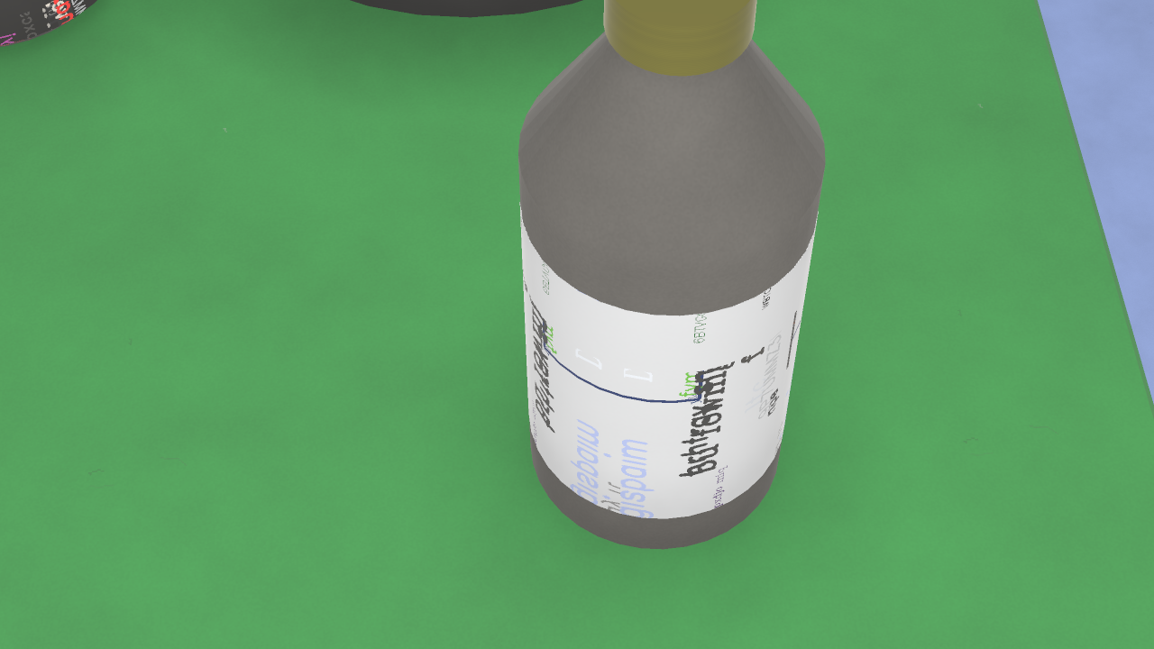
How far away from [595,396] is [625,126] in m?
0.076

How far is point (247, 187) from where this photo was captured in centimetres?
53.3

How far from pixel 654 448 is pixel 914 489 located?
8.5 centimetres

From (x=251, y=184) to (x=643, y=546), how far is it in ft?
0.552

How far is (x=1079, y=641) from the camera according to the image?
44.2 cm

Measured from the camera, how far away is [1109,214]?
1.334 meters

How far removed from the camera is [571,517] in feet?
1.516

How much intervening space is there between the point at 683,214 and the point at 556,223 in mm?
28

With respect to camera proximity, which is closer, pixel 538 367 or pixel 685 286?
pixel 685 286

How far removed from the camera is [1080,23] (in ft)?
4.784

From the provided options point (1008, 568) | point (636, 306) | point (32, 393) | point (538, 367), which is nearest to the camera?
point (636, 306)

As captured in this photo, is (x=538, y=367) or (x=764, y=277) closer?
(x=764, y=277)

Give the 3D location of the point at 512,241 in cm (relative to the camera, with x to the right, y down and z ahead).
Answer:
(-1.9, -2.4, 52.0)

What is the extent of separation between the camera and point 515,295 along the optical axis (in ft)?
1.666

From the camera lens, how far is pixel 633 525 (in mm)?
450

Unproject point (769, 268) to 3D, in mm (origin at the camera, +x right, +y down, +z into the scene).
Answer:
(41, -12, 379)

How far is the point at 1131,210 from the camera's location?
52.62 inches
